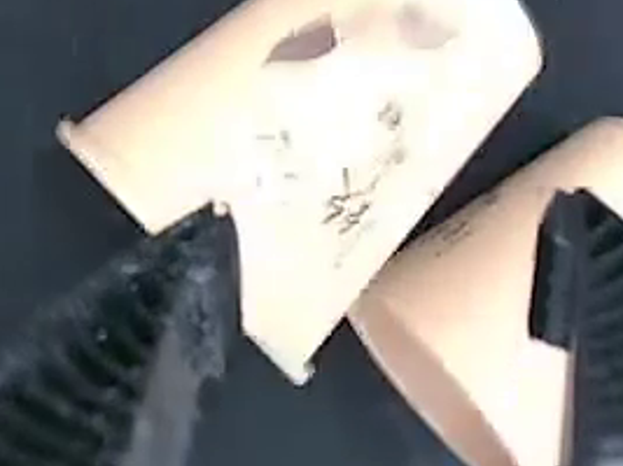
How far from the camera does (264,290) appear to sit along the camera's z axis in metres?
0.192

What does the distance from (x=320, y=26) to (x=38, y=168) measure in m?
0.076

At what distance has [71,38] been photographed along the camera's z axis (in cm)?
22.4

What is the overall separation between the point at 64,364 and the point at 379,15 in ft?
0.371

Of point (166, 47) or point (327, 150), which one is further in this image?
point (166, 47)

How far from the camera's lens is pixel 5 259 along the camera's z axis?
0.794 ft

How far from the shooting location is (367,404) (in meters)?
0.315

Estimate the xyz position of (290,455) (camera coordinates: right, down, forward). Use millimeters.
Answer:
(-6, 62, 310)

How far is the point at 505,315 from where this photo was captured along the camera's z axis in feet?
0.811

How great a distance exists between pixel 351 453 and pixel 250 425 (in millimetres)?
39

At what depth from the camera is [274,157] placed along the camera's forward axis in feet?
0.627

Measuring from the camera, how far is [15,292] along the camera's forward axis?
0.247 m

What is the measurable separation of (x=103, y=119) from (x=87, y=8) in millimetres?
32

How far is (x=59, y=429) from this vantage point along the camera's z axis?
0.100 metres

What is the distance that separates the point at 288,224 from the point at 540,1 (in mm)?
123

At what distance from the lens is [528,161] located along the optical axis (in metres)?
0.299

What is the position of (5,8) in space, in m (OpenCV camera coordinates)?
(-0.063, -0.046, 0.215)

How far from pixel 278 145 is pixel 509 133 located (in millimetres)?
119

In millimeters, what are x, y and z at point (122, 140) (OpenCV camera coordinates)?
(-35, -17, 198)
